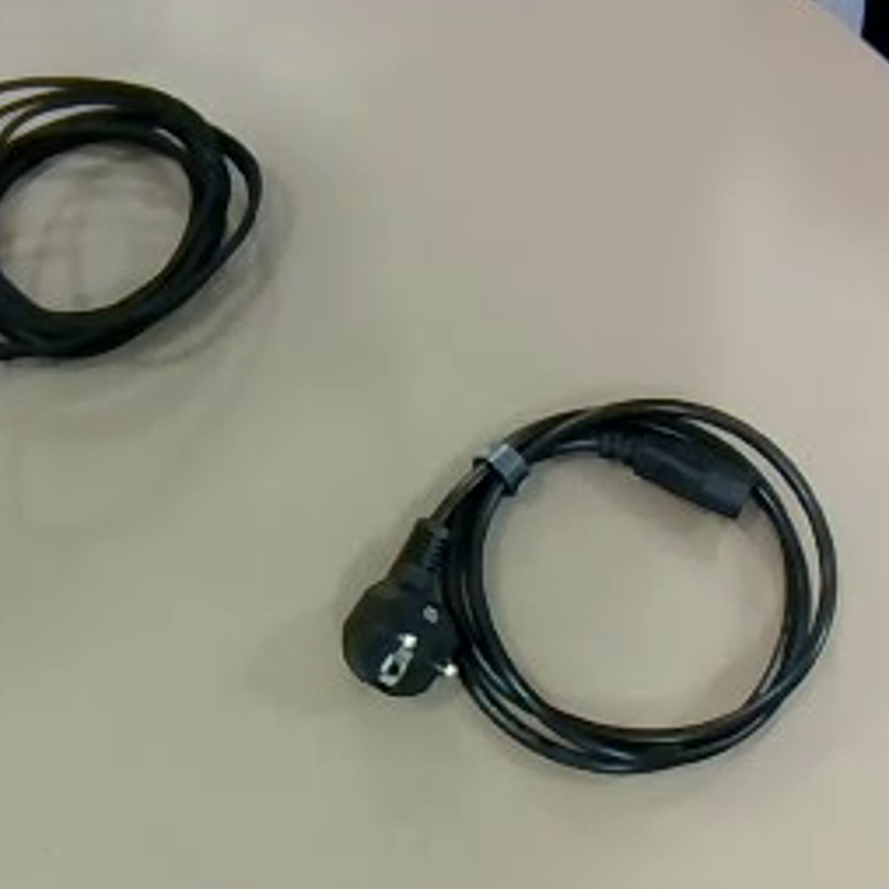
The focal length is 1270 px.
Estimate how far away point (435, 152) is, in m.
0.524
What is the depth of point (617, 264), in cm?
50.8
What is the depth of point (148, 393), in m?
0.498
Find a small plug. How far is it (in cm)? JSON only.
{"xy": [400, 635], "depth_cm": 43.5}
